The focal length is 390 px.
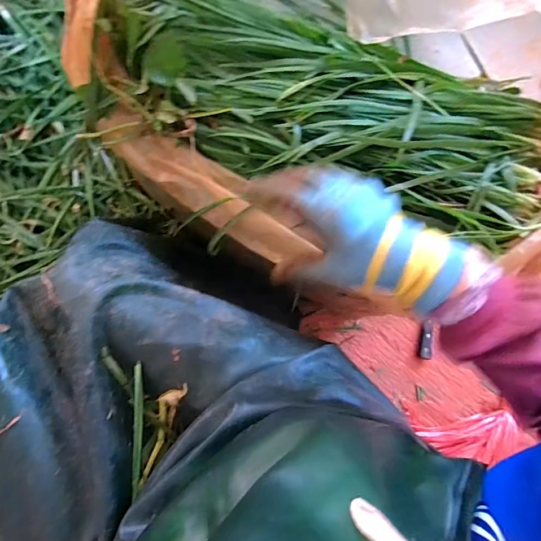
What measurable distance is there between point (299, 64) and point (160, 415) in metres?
0.429

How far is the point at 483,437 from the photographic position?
2.453ft

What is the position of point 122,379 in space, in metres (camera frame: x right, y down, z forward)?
(-0.142, 0.106, 0.363)

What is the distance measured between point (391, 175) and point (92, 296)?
0.329 metres

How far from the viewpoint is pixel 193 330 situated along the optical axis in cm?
37.5

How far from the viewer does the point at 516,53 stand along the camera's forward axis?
1.569ft

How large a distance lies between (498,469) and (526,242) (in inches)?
9.22

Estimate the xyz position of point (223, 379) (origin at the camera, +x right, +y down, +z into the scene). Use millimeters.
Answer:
(-45, 107, 367)

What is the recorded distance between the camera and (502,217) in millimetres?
400

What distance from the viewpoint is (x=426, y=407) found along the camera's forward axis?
78.7 cm

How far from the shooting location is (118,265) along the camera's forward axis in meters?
0.407

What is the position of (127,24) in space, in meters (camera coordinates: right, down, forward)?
(-0.167, -0.283, 0.465)

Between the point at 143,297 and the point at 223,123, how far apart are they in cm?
23.0

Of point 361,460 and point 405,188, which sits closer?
point 361,460

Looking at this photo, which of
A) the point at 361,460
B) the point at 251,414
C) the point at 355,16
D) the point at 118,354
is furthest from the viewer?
the point at 355,16

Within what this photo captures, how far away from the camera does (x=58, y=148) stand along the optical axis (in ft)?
2.413

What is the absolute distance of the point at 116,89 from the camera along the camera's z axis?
1.574 feet

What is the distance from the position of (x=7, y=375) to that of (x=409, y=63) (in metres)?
0.565

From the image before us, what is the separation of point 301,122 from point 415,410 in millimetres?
623

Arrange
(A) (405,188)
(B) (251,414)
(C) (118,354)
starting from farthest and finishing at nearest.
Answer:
(A) (405,188) → (C) (118,354) → (B) (251,414)

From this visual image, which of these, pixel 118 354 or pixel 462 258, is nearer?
pixel 462 258

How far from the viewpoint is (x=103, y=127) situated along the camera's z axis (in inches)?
19.97

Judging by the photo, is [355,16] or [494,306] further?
[355,16]
